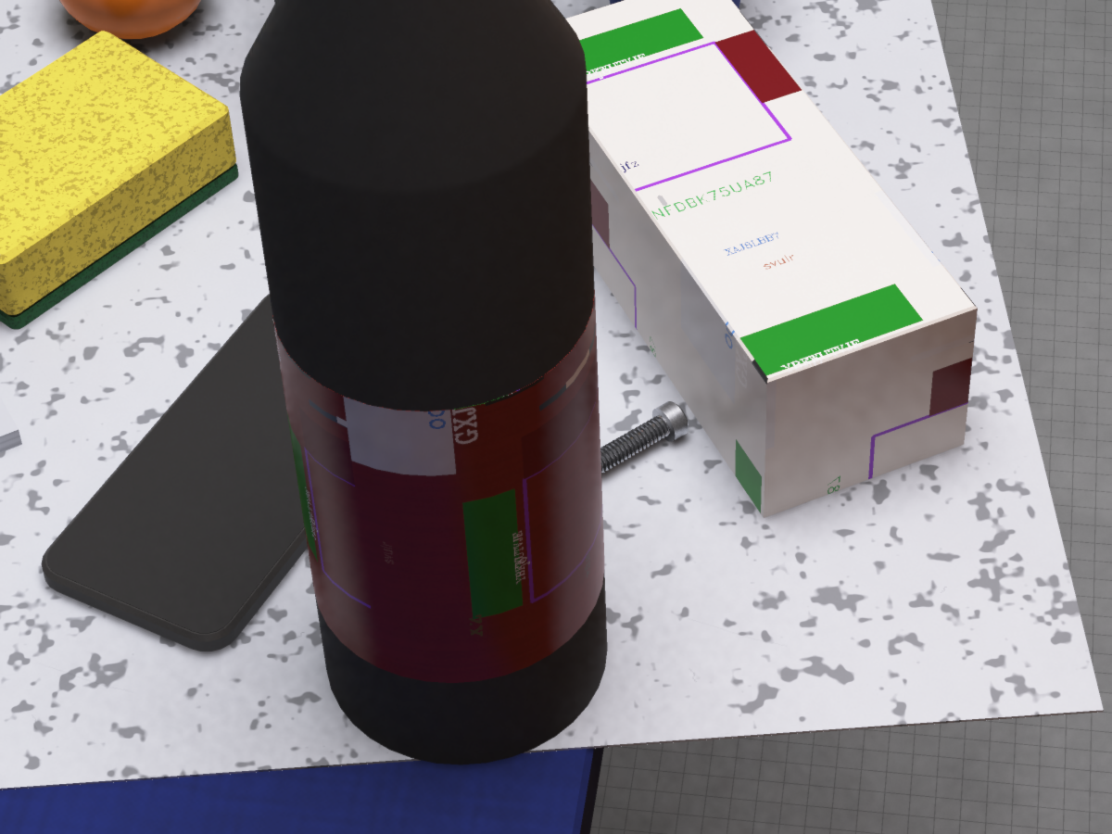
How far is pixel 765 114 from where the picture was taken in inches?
37.89

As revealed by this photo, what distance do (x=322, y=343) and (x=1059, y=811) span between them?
1152mm

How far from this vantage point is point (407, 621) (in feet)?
2.67

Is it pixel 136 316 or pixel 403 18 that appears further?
pixel 136 316

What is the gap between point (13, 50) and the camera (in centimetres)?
110.3

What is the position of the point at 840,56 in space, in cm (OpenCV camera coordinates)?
(10.8, -13.7, 108.2)

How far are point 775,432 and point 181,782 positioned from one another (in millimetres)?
213

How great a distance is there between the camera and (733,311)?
89.8 centimetres

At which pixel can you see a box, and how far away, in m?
(764, 258), 0.914 m

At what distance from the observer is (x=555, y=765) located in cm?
86.0

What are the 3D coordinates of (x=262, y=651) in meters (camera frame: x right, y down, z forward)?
(-0.092, 0.074, 0.893)

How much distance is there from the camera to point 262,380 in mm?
964

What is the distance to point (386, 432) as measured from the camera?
2.481 ft

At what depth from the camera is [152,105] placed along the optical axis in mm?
1024

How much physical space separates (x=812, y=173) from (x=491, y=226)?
0.26m

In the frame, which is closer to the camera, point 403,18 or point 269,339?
point 403,18

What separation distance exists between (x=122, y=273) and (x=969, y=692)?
0.34 meters

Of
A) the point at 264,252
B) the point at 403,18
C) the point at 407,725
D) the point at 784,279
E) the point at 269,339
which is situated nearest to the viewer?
the point at 403,18
